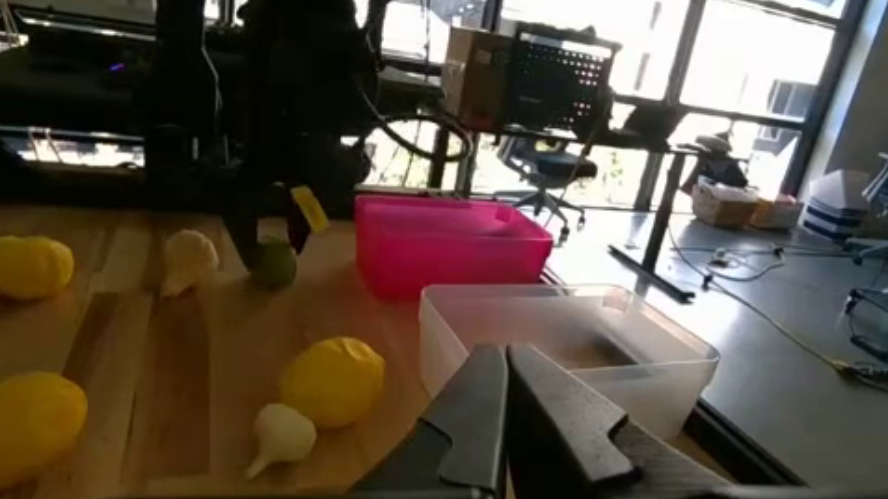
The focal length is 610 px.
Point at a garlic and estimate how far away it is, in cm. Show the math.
Position in the image: (285, 431)
Edge pixels: (260, 440), (311, 449)
Apparent size = sqrt((311 - 260)^2 + (449 - 440)^2) = 52 px
Actual size ≈ 2.8 cm
Depth = focal length * actual size / apparent size = 610 * 2.8 / 52 = 32.8 cm
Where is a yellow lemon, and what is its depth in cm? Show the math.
Position in the image: (21, 263)
Edge pixels: (23, 239), (23, 298)
Apparent size = 298 - 239 = 59 px
Actual size ≈ 4.4 cm
Depth = focal length * actual size / apparent size = 610 * 4.4 / 59 = 45.5 cm
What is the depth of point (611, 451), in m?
0.066
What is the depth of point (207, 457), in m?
0.334
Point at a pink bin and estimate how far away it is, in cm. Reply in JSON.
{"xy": [434, 242], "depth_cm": 55.1}
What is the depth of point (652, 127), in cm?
294.0
